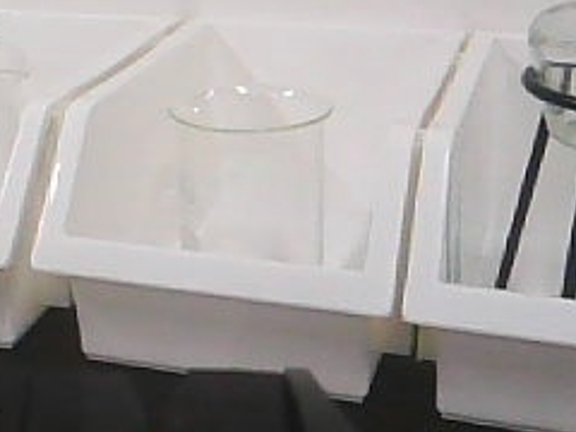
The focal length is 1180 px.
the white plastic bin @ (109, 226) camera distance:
52.2 cm
